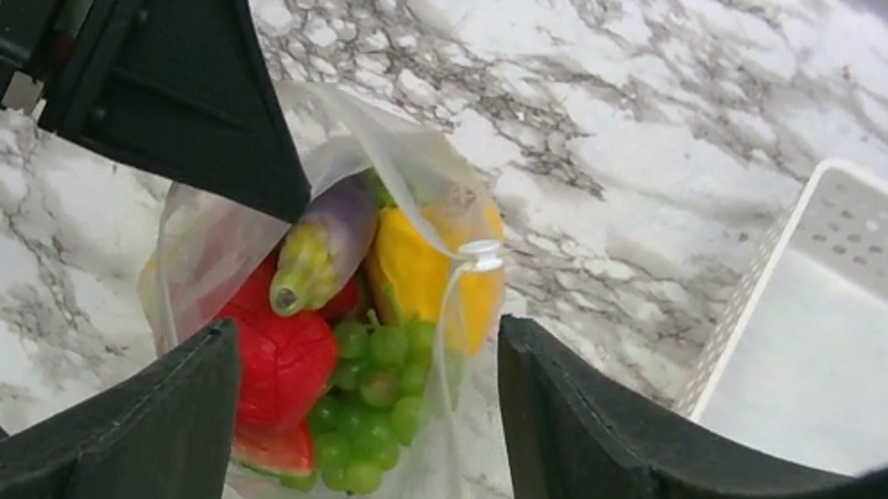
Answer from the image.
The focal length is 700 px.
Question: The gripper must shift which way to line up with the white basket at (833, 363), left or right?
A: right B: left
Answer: A

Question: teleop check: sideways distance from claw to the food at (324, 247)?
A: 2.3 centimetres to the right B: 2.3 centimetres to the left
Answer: B

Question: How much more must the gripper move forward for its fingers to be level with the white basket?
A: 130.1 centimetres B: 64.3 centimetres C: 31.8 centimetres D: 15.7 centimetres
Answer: D

